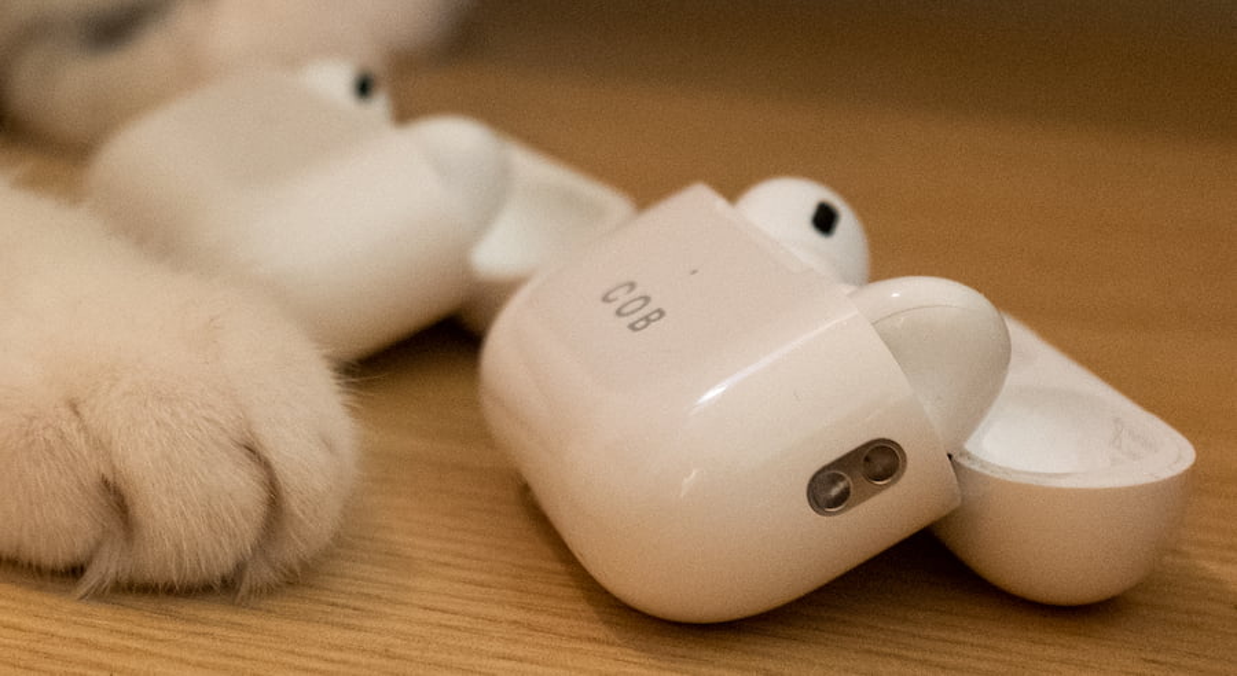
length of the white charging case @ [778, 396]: 6.4 centimeters.
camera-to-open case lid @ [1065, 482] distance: 17.1 centimeters.
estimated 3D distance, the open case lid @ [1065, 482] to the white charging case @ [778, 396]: 2.7 centimeters.
